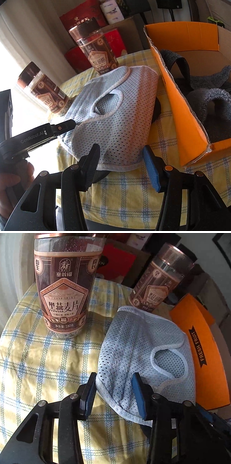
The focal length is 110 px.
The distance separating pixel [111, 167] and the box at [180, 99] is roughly 9 centimetres.
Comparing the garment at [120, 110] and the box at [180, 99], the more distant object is the garment.
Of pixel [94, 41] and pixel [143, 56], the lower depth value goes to pixel [94, 41].
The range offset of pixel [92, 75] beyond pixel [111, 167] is 21 centimetres.
